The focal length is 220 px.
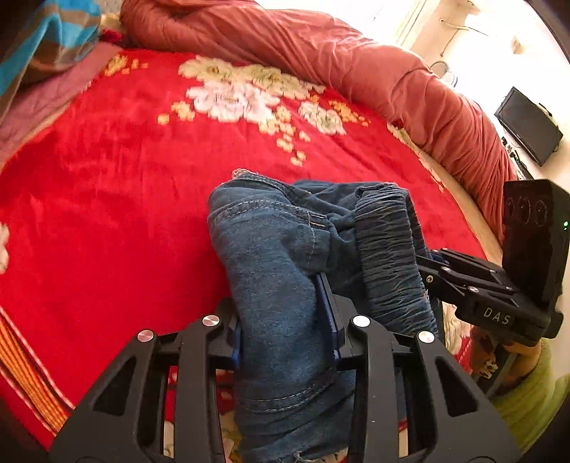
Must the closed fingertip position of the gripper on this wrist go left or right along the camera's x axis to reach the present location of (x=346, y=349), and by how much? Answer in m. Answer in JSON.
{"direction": "right", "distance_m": 0.023}

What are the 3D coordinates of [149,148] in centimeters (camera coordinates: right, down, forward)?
(-14.7, -8.6, 19.5)

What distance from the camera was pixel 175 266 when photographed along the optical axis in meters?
0.141

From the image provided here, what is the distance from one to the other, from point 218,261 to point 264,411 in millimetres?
111

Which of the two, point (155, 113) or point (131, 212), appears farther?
point (155, 113)

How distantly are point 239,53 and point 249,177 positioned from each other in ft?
1.755

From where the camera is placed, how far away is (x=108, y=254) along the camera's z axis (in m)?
0.122

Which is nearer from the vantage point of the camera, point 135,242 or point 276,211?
point 276,211

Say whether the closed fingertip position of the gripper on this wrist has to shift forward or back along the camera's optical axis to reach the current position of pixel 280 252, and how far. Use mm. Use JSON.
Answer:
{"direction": "back", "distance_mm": 29}

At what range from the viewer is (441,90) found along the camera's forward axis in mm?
489

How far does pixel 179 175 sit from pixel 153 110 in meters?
0.144

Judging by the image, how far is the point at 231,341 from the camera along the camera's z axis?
0.073 m

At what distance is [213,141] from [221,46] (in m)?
0.434

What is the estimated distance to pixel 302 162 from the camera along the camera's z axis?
271 millimetres

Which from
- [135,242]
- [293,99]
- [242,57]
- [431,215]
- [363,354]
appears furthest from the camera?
[242,57]

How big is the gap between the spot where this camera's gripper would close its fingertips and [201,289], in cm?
5.8

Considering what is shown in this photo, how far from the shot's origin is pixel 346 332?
0.252 feet

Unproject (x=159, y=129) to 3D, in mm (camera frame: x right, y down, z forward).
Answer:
(-152, -119, 215)

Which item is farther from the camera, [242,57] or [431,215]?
[242,57]

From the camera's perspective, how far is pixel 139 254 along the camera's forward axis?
0.440 feet

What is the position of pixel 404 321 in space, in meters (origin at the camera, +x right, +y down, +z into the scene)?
(0.063, 0.050, 0.096)

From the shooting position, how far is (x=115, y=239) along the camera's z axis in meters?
0.131

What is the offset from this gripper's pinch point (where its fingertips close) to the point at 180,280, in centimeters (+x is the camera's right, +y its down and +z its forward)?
(-7.1, 0.2, 0.7)

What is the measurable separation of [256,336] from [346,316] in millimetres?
38

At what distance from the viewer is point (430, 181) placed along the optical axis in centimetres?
43.8

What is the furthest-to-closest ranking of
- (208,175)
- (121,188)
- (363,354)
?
(208,175) → (121,188) → (363,354)

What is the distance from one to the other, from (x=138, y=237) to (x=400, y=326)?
184mm
